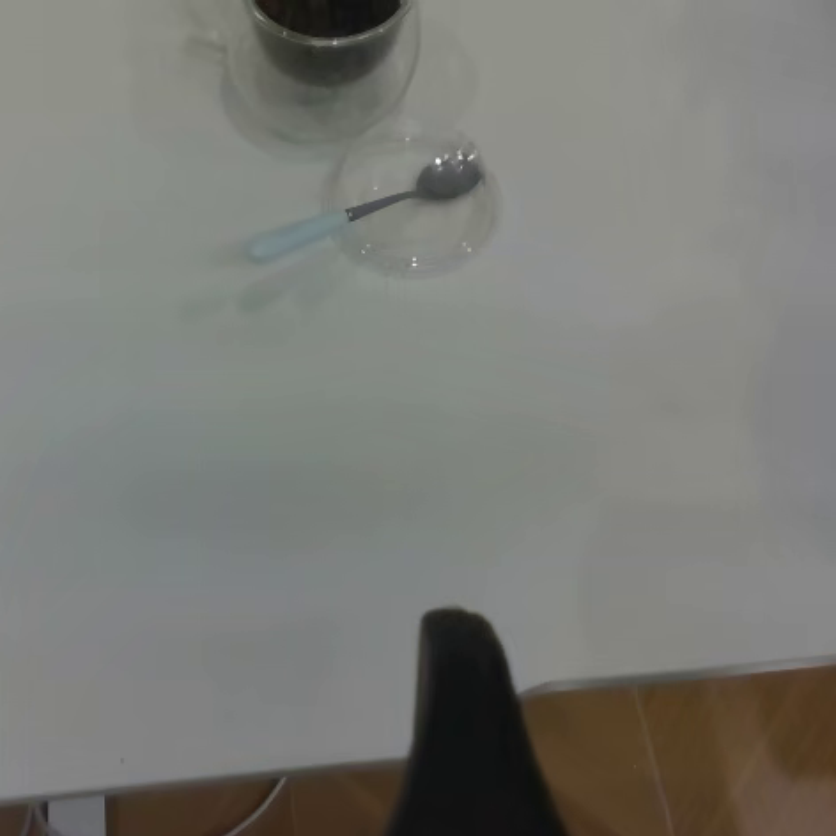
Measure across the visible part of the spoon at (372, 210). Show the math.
Physical size ≈ 13.0 cm
Edge pixels: (257, 261), (479, 163)
Size in the image = √((479 − 257)² + (261 − 163)²) = 243 px
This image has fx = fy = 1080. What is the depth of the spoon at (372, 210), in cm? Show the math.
Depth = focal length × physical size / size in the image = 1080 × 13.0 / 243 = 57.8 cm
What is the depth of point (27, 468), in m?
0.505
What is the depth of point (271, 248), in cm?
55.4
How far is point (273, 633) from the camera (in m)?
0.472
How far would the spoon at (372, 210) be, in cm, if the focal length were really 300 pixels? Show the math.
Depth = focal length × physical size / size in the image = 300 × 13.0 / 243 = 16.0 cm
